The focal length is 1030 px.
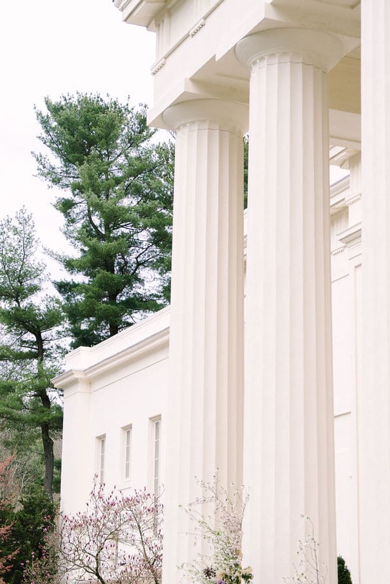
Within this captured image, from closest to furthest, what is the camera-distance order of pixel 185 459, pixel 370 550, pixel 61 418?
pixel 370 550, pixel 185 459, pixel 61 418

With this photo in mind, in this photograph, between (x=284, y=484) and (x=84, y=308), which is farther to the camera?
(x=84, y=308)

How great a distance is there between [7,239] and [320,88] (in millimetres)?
36538

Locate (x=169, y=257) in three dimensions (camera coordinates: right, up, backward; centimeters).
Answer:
(-115, 155, -4683)

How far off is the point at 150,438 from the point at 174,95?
14.7m

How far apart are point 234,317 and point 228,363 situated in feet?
2.36

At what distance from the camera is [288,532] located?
12423 mm

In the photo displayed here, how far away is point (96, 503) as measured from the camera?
28040 millimetres

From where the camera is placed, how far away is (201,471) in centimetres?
1498

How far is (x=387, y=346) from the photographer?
10754 millimetres

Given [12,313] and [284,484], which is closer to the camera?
[284,484]

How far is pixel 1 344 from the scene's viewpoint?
47.0 m

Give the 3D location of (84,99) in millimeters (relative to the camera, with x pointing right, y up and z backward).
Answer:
(-5202, 9091, -49401)

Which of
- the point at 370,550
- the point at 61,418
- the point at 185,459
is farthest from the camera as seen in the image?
the point at 61,418

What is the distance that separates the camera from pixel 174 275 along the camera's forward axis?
644 inches

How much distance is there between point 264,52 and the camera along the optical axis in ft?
46.5

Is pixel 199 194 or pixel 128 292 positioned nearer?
pixel 199 194

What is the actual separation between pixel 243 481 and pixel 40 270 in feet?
117

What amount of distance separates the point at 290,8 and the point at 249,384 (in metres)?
5.05

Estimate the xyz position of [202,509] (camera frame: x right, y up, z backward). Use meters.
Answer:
(0.10, -3.17, -14.93)

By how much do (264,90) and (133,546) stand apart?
16251 millimetres

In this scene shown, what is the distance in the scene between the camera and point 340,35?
14269 mm

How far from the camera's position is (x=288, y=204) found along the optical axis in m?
13.6
